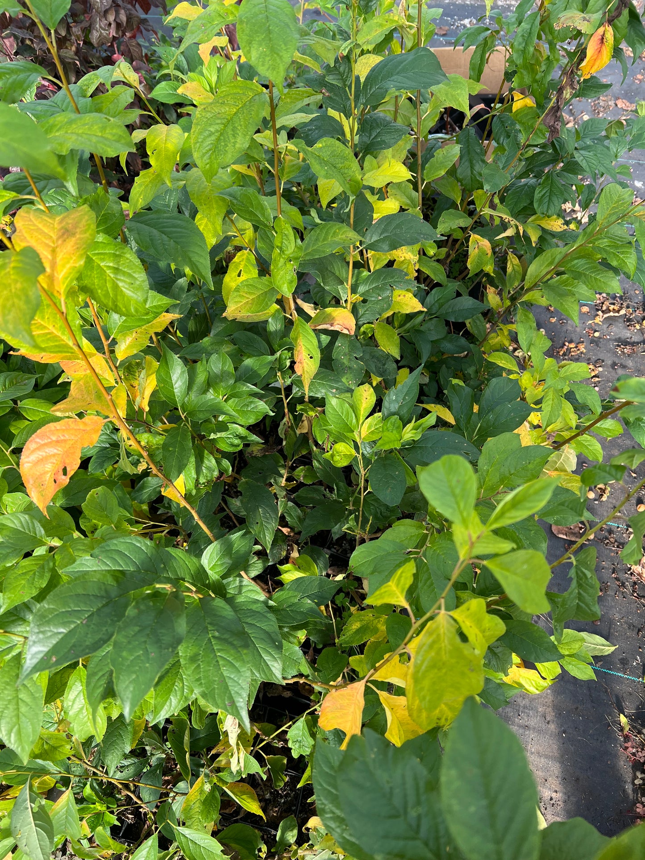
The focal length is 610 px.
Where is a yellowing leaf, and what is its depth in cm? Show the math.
Location: (442, 673)
Edges: (432, 728), (449, 615)
Apparent size = √((449 − 432)² + (728 − 615)²) = 114 px
Real size ≈ 6.4 cm
Distance from the camera = focal length × real size / apparent size = 610 × 6.4 / 114 = 34.2 cm
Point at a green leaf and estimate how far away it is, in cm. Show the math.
Location: (218, 656)
Edges: (202, 598), (247, 730)
Apparent size = √((247 − 202)² + (730 − 598)²) = 139 px
Real size ≈ 9.8 cm
Distance from the camera = focal length × real size / apparent size = 610 × 9.8 / 139 = 43.0 cm
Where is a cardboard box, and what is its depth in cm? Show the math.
Location: (462, 64)
Edges: (431, 49), (507, 82)
Apparent size = √((507 − 431)² + (82 − 49)²) = 83 px
Real size ≈ 20.3 cm
Distance from the camera = focal length × real size / apparent size = 610 × 20.3 / 83 = 149.2 cm
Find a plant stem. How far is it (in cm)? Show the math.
Location: (121, 421)
Edges: (40, 287), (212, 542)
Apparent size = √((212 − 40)² + (542 − 287)²) = 308 px
Real size ≈ 25.4 cm
Distance from the camera = focal length × real size / apparent size = 610 × 25.4 / 308 = 50.3 cm
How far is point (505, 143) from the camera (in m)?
0.889
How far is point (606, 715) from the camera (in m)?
1.162
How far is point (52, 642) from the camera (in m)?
0.386
